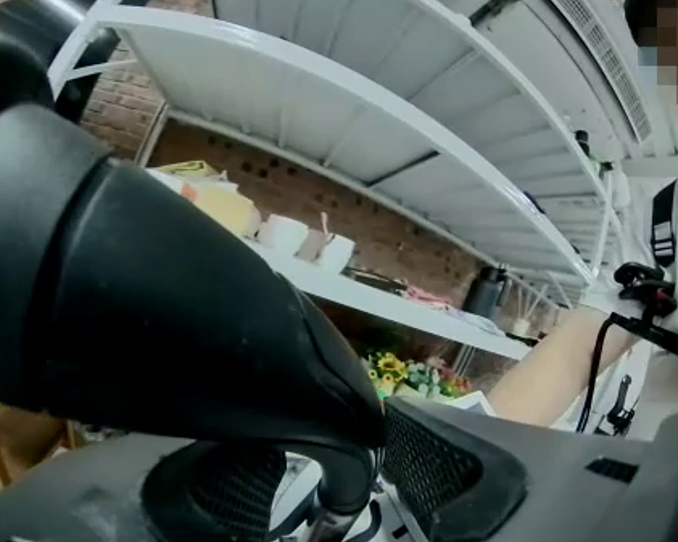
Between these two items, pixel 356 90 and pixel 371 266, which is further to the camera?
pixel 371 266

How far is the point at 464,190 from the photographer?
0.754m

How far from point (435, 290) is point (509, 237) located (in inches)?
20.53

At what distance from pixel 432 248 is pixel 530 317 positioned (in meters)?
1.223

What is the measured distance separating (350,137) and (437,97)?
523 millimetres

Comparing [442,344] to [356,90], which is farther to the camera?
[442,344]

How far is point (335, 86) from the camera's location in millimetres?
446

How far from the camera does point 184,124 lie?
0.888 m

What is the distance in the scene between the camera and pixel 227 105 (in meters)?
0.702

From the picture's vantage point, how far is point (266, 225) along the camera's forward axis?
56.9 cm

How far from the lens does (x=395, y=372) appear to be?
2.988 feet

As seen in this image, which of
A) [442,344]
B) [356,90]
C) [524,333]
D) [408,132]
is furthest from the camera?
[442,344]

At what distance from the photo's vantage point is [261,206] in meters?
1.042

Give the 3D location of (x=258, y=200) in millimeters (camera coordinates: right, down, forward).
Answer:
(-355, -318, 1033)

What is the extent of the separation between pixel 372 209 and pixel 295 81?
766 mm

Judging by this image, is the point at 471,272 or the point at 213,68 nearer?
the point at 213,68

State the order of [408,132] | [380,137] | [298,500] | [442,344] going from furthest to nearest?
[442,344]
[380,137]
[408,132]
[298,500]

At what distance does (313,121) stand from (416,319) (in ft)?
2.077

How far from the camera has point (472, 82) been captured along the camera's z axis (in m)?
0.715

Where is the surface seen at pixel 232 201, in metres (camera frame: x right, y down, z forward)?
(-0.217, -0.145, 0.468)

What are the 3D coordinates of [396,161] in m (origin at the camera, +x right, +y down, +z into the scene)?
(0.191, -0.360, 0.759)

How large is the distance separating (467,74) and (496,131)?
322mm

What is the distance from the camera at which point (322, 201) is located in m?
1.115
